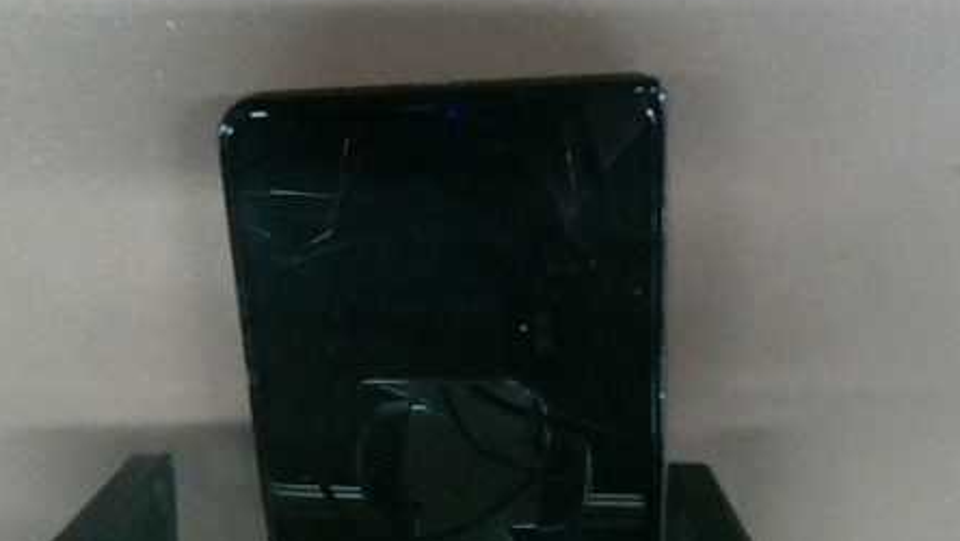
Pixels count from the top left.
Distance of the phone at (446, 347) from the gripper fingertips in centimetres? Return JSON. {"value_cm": 4.3}
